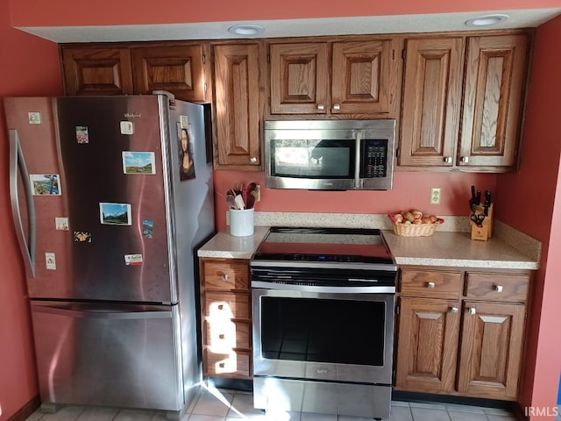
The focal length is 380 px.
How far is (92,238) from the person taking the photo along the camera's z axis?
1.93 m

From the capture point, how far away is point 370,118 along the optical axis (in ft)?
7.22

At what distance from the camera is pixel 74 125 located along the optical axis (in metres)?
1.83

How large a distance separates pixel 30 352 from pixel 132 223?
1.02 m

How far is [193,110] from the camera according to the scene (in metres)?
2.16

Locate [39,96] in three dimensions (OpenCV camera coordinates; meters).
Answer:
(-1.24, -0.58, 1.95)

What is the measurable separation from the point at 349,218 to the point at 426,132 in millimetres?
749

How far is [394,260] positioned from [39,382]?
207 cm

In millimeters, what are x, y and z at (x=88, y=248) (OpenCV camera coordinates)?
(-985, 195, 1943)

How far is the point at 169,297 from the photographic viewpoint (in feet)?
6.47

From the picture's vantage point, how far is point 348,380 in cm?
205

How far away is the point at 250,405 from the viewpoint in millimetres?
2254

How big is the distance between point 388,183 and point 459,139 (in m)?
0.47

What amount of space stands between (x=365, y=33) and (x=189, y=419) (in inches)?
93.5

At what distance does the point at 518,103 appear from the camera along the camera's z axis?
2076 millimetres

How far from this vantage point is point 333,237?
2.46 metres

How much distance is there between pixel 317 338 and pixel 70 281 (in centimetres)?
135

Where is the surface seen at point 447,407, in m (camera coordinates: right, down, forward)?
(0.97, 1.14, 2.21)
